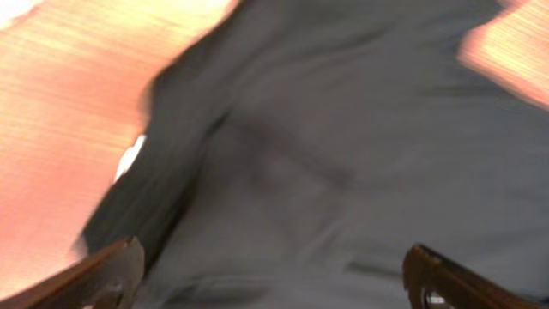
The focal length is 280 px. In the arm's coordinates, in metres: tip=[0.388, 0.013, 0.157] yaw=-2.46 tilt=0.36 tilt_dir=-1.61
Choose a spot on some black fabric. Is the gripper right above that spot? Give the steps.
Black fabric: at (336, 150)
Going straight down, the gripper lands at: (231, 158)
Error right in the image ≈ 0.105 m
Error up in the image ≈ 0.004 m
Image right, in the arm's axes = (cos(yaw), sin(yaw)) = (cos(-2.46), sin(-2.46)) = (-0.777, -0.630)
Image up, in the arm's axes = (-sin(yaw), cos(yaw)) = (0.630, -0.777)
Move = error right × image right + error up × image up = 0.105 × (-0.777, -0.630) + 0.004 × (0.630, -0.777) = (-0.079, -0.069) m
Goal = tip + move = (0.388, 0.013) + (-0.079, -0.069) = (0.309, -0.056) m
Length of the move = √((-0.079)² + (-0.069)²) = 0.105 m
Lined up (within 0.02 m)? 0.105 ≥ 0.02, so no
